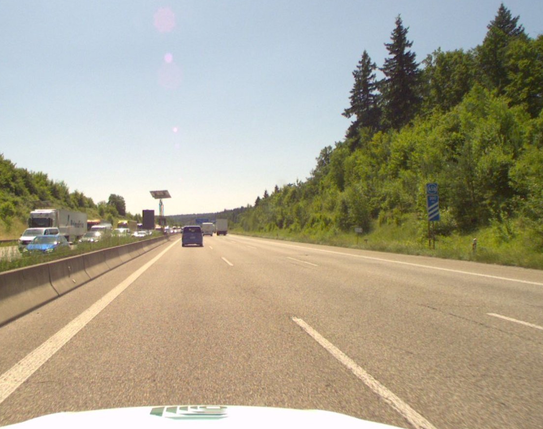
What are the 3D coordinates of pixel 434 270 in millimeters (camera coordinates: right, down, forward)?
(5283, 1898, 17473)

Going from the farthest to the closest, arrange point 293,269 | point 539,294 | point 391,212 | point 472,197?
point 391,212, point 472,197, point 293,269, point 539,294

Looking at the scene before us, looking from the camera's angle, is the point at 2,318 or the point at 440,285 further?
the point at 440,285

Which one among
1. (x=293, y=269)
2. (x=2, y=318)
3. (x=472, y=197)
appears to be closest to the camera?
(x=2, y=318)

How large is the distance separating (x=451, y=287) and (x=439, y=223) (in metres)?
23.4

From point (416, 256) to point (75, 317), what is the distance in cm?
2077

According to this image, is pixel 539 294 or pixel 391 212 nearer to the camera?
pixel 539 294

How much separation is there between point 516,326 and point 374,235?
37.3 metres

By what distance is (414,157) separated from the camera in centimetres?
5527

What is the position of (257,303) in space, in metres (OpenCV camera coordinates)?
(-0.37, 1.75, 9.50)

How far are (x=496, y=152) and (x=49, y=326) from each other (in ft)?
102

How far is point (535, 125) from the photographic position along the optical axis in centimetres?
3351

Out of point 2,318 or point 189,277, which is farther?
point 189,277

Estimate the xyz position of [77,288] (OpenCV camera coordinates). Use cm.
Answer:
(-504, 189, 1144)

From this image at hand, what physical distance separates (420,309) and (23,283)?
7463 millimetres

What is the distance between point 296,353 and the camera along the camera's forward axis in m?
5.68

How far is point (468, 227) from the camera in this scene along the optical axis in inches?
1295

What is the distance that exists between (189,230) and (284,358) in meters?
35.4

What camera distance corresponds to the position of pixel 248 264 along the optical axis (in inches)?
780

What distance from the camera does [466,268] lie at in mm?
18013

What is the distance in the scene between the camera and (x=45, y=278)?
9.72 metres

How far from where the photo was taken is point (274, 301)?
987 cm

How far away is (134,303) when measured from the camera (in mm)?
9309
